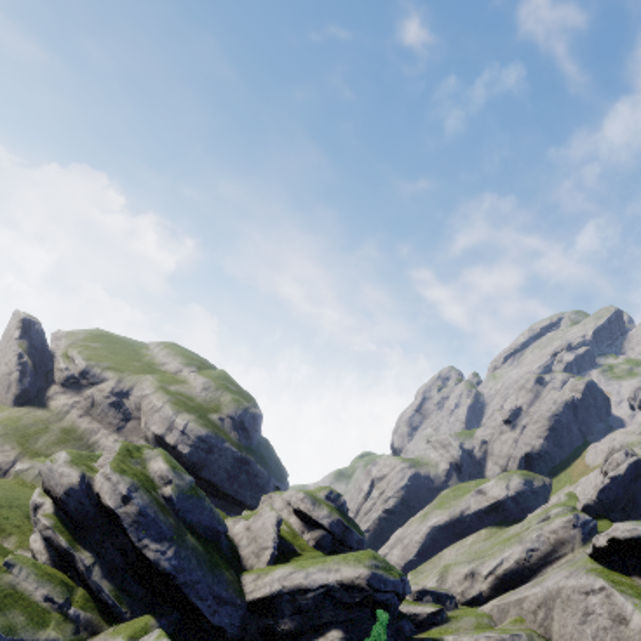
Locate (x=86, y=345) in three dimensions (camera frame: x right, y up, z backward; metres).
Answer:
(-30.85, -3.77, -81.35)

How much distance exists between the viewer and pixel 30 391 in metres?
73.4

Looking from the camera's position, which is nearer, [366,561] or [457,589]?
[366,561]

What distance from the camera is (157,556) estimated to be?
39.4 metres

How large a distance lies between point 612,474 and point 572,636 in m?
28.9

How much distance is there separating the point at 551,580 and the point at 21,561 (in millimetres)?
39749

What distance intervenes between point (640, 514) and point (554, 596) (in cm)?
2717

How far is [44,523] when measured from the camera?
1665 inches

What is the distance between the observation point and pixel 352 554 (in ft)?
134

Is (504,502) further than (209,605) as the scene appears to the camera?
Yes

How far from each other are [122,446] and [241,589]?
14.3 m

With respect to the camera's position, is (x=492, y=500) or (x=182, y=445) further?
(x=492, y=500)

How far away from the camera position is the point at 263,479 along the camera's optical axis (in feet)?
229

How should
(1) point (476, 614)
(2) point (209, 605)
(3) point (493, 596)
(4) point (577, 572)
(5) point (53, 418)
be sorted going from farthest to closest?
1. (5) point (53, 418)
2. (3) point (493, 596)
3. (1) point (476, 614)
4. (4) point (577, 572)
5. (2) point (209, 605)

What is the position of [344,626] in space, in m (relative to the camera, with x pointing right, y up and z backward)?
(1.89, -21.67, -38.64)

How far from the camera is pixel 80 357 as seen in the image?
7676 cm

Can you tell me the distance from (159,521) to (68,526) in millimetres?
7183

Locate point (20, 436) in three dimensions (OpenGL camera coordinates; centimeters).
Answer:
(-3230, -1307, -6676)

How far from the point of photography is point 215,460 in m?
66.0

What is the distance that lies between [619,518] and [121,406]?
2428 inches

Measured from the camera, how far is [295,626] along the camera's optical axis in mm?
39134

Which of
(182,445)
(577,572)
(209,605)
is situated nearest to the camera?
(209,605)

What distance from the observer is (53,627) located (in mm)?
36695
